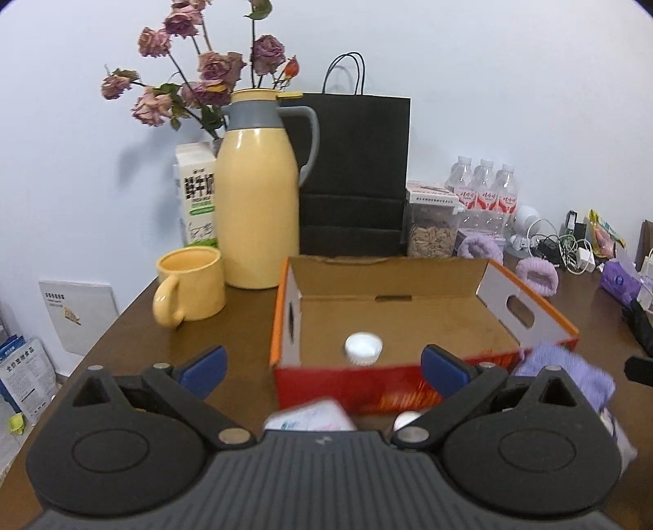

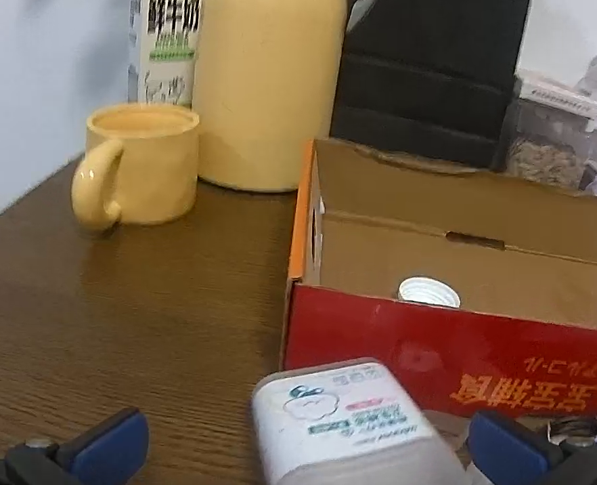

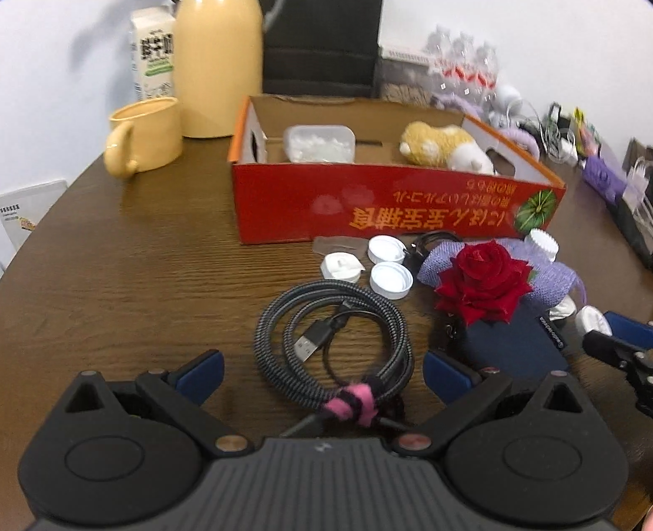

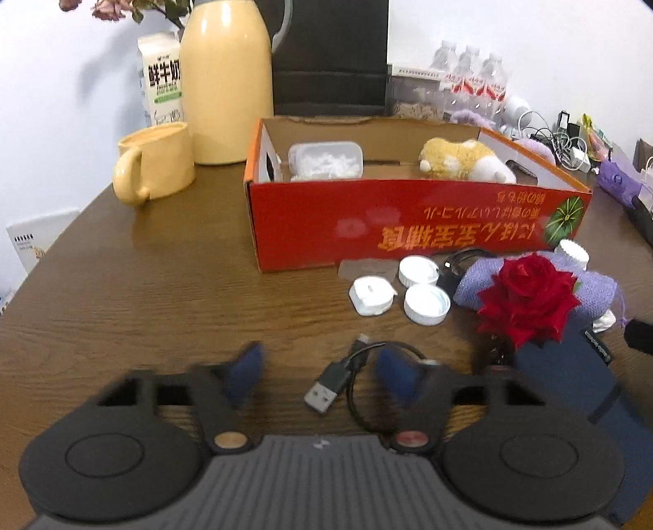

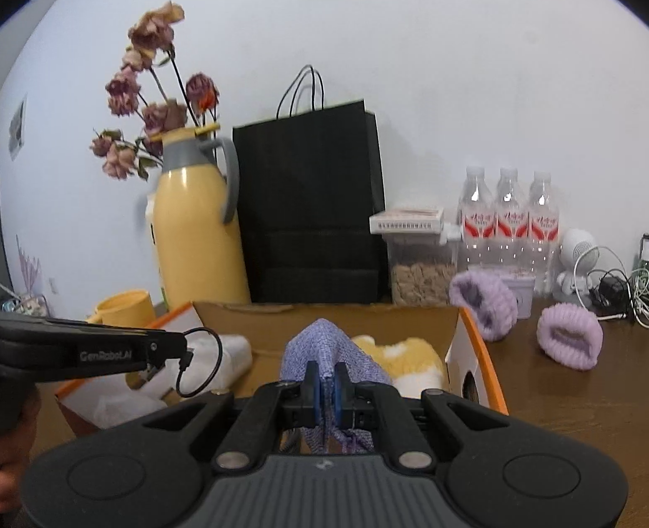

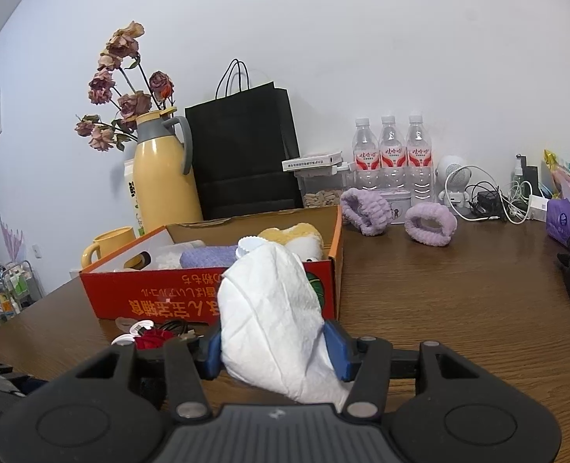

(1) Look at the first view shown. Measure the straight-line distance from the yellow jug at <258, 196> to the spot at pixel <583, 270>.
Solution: 82.0 cm.
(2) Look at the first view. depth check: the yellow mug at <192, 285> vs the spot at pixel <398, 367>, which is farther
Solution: The yellow mug at <192, 285>.
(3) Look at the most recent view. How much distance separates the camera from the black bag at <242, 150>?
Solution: 63.8 cm.
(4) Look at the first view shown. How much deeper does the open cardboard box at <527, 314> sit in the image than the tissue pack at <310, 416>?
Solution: 13.7 cm.
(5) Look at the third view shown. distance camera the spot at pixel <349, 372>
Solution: 17.0 cm.
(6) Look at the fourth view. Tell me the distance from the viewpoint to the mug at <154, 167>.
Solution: 30.9 cm.
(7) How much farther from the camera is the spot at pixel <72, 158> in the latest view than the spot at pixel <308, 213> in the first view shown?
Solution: 36.5 cm.
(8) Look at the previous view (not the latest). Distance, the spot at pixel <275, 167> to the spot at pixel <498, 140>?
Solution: 39.5 cm.
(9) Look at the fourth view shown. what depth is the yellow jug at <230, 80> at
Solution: 34.7 cm.
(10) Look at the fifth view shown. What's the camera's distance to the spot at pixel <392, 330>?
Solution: 31.2 cm.
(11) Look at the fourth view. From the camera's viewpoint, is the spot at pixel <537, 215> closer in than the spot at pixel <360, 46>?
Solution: Yes.
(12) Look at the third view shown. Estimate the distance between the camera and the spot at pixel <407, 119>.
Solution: 40.6 cm.
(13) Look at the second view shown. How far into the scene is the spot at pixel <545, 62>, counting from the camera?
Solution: 61.6 cm.
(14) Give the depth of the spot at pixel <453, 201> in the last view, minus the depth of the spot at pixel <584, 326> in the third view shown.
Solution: 42.0 cm.
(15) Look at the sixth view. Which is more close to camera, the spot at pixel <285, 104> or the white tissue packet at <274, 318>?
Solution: The white tissue packet at <274, 318>.
